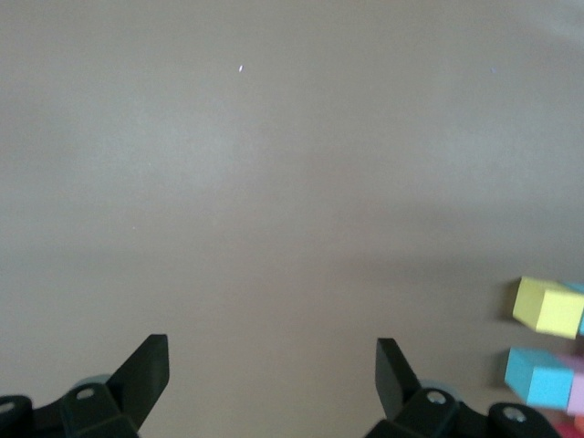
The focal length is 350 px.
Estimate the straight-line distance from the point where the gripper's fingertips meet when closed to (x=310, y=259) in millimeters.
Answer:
410

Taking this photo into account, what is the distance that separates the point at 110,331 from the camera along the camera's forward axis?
0.60 metres

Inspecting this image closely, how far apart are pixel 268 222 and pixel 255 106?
18.1 centimetres

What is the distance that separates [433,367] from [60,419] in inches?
23.79

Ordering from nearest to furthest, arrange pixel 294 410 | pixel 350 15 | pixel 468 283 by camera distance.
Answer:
pixel 350 15
pixel 468 283
pixel 294 410

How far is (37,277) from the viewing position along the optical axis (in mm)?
593

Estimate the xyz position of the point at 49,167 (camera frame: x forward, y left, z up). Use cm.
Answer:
(56.8, 39.8, 9.0)

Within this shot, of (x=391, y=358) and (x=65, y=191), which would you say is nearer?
(x=391, y=358)

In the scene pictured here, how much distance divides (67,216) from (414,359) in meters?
0.62

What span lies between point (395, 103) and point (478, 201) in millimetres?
201

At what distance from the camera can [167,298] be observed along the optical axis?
0.59m

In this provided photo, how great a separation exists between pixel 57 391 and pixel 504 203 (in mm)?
819

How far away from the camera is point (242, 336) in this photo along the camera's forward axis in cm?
59.4

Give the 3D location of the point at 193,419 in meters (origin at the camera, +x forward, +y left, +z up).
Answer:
(0.617, 0.177, -0.345)

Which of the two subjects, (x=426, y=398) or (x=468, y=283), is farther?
(x=468, y=283)

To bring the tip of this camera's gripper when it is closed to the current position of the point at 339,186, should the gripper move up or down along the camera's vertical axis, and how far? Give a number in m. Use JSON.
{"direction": "up", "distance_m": 0.119}

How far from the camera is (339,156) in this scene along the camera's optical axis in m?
0.55

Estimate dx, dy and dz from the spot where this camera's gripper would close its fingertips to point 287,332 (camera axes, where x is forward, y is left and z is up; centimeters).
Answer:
(42.6, 0.1, -12.1)

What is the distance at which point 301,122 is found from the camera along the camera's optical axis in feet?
1.79

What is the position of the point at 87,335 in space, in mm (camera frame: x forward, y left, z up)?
(604, 358, -194)

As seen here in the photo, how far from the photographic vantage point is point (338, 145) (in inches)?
21.61

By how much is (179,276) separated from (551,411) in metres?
0.67

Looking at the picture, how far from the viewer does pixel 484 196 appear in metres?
0.55

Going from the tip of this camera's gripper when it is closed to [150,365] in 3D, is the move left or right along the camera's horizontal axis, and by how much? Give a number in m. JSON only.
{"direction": "left", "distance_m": 0.044}

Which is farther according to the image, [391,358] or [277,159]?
[277,159]

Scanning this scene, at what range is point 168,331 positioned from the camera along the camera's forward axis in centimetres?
59.8

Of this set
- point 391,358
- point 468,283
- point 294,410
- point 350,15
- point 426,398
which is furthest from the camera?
point 294,410
